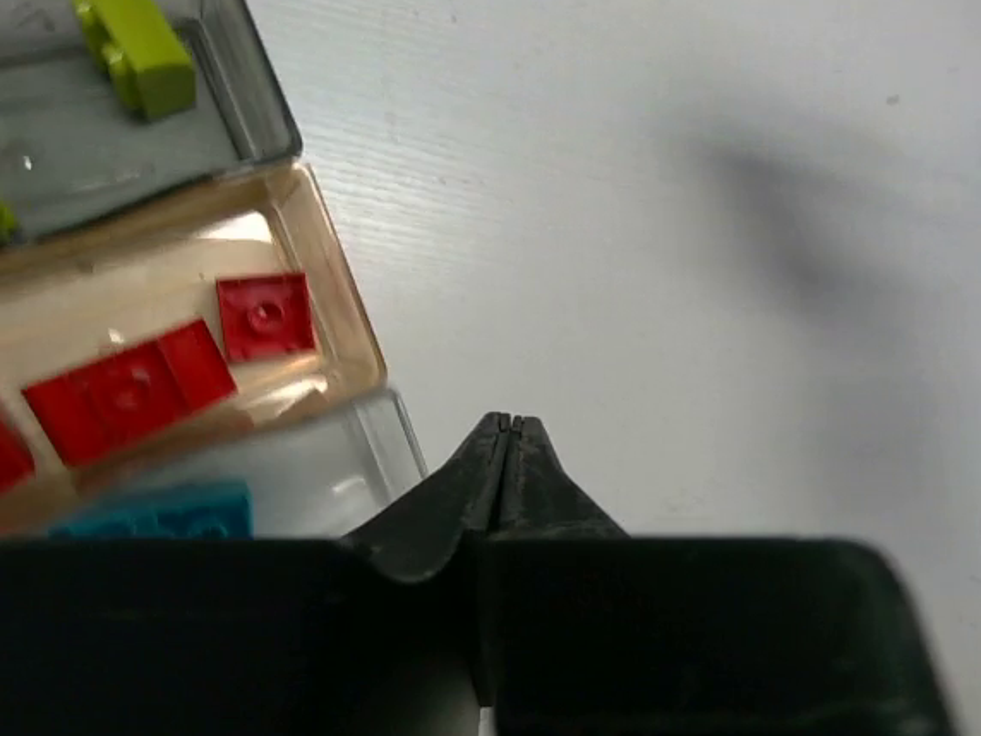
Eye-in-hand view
(1) Is the red bricks inside the sphere of radius 0.064 meters centered on the gripper fingertips?
Solution: Nope
(2) Which side of the frame should the lime brick at (134, 43) be slid toward to align with the gripper?
Solution: Right
(3) So in this shot, is the tray at (352, 306) right or left of the lime brick at (134, 43)?
Solution: Right
(4) If the camera-carrying gripper advances 0.1 meters, do the fingertips stop short of the point even with the tray at (352, 306)?
Solution: Nope
(5) To get the lime brick at (134, 43) to the tray at (352, 306), which way does it have to go in the frame: down or up?
Solution: Down
